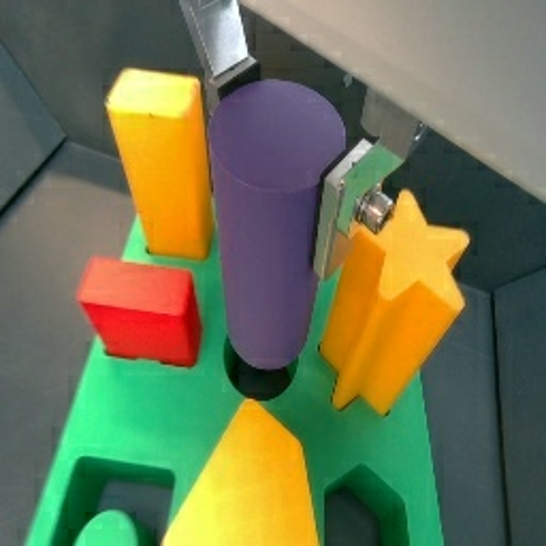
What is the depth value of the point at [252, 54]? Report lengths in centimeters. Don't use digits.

twenty-nine centimetres

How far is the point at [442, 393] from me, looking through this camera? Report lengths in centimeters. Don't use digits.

twenty-eight centimetres

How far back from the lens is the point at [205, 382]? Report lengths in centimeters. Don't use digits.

twenty-two centimetres

